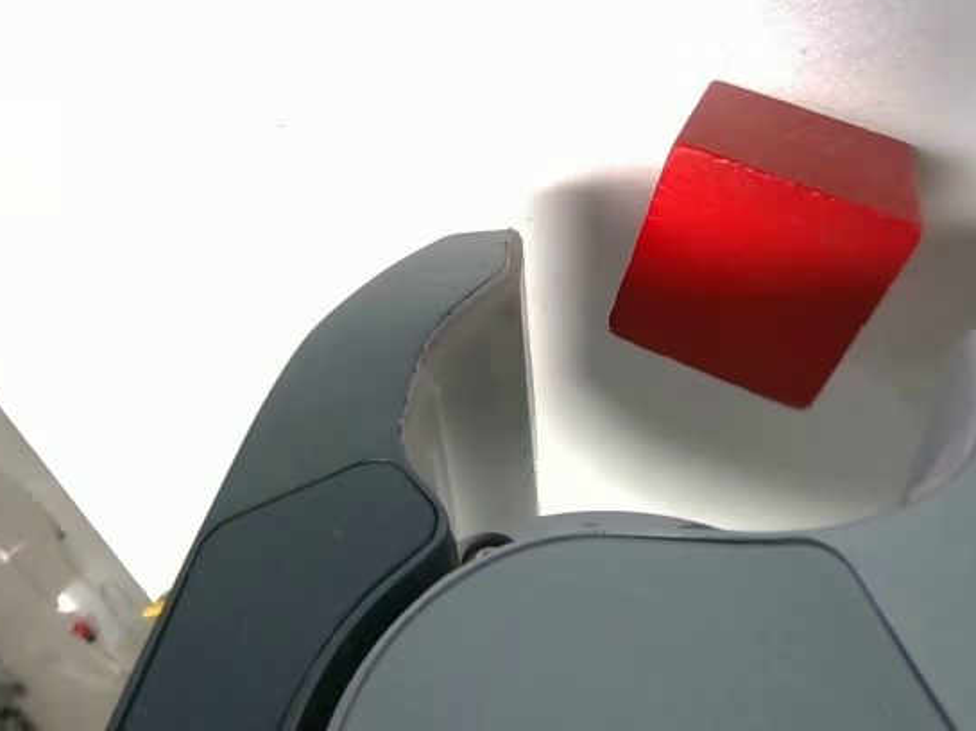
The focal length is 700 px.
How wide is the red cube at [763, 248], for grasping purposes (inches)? 1.6 inches
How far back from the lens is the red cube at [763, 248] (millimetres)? 114 millimetres
